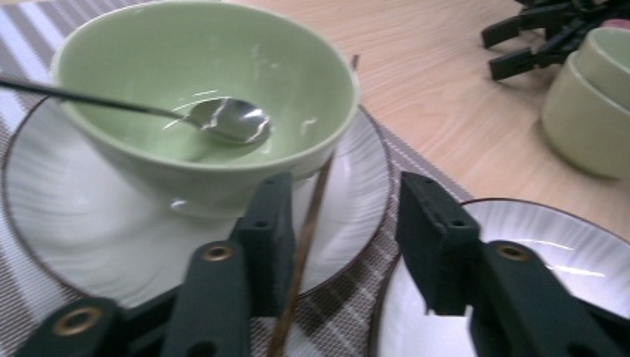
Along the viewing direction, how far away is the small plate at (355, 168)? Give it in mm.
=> 196 mm.
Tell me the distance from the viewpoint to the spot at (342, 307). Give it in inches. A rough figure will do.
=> 6 in.
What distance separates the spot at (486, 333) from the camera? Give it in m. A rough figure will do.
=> 0.07 m.
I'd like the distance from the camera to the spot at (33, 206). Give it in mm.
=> 133 mm.
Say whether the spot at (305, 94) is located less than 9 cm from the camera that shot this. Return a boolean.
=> False
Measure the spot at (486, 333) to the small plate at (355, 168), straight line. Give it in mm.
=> 135 mm.
